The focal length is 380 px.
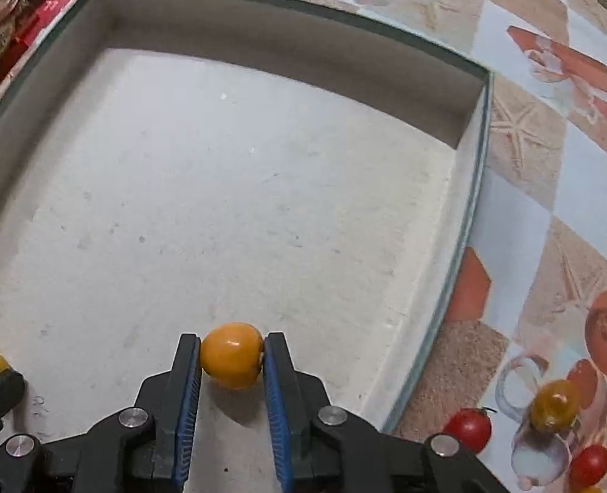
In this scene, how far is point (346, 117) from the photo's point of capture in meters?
0.16

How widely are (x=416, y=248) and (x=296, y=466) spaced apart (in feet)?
0.33

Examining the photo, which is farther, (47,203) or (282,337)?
(47,203)

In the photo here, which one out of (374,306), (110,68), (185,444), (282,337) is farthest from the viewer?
(110,68)

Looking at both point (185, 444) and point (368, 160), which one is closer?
point (185, 444)

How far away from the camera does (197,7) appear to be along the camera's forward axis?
15.5 centimetres

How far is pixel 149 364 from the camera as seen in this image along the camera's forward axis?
0.433ft

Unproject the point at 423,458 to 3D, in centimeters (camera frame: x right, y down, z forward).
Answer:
(2.9, 4.6, 7.1)

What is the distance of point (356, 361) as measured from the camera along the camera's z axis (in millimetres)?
135

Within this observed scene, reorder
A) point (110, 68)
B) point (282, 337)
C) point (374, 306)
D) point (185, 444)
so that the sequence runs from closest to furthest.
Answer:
1. point (185, 444)
2. point (282, 337)
3. point (374, 306)
4. point (110, 68)

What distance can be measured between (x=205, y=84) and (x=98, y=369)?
13.9cm

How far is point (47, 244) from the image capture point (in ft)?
0.47

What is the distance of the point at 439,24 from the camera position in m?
0.18

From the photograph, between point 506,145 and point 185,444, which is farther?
point 506,145

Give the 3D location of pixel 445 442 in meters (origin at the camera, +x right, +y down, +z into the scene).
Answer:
(0.034, 0.043, 0.072)

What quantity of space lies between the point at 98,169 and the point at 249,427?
0.13m

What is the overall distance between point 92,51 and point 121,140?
76 mm

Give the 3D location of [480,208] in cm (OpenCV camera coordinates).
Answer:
(7.9, -1.6, 15.3)

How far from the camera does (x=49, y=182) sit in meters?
0.15

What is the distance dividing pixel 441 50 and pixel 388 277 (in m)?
0.10

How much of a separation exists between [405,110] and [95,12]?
0.18 meters

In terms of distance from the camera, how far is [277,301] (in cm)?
14.0

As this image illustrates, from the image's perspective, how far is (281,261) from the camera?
0.471 ft
